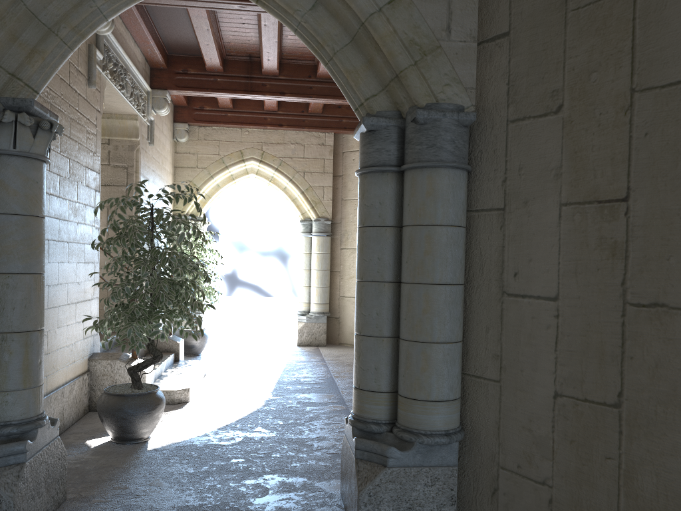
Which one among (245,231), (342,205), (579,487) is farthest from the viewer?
(245,231)

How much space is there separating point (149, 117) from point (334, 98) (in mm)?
1968

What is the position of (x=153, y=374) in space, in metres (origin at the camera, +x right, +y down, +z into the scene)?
(-1.48, 0.72, 4.67)

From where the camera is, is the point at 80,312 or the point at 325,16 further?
the point at 80,312

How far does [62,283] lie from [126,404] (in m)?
0.92

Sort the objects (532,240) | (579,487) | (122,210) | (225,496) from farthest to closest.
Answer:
(122,210), (225,496), (532,240), (579,487)

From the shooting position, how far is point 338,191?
832 centimetres

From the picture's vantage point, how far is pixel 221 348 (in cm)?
765

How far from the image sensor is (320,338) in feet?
26.7

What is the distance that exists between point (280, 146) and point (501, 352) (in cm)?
624

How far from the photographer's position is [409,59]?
232 cm

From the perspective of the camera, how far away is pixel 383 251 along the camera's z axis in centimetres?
246

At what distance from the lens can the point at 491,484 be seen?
2356mm

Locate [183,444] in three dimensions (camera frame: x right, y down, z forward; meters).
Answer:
(-0.96, 0.99, 3.62)

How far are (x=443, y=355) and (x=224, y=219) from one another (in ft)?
26.0

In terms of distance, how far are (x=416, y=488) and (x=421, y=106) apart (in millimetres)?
1516

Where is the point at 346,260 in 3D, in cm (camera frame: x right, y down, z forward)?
(8, -31, 824)

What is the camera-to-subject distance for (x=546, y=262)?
7.05 ft

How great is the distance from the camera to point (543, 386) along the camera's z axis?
2.16 metres

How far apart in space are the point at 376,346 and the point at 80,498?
158 cm

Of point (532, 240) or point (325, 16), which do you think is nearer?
point (532, 240)

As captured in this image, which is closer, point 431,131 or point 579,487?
point 579,487

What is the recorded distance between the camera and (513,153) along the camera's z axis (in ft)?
7.47
